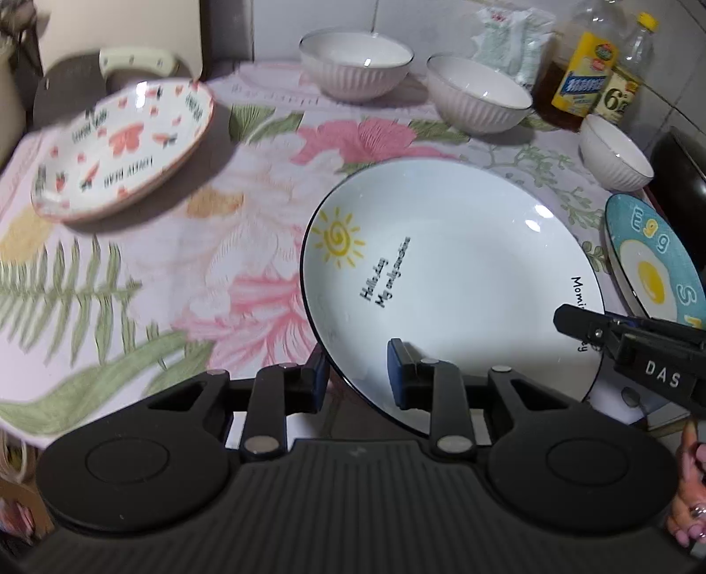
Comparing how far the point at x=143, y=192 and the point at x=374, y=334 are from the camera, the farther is the point at x=143, y=192.
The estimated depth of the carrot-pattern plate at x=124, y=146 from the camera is 25.0 cm.
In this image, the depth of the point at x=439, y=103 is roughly 29.2 cm.
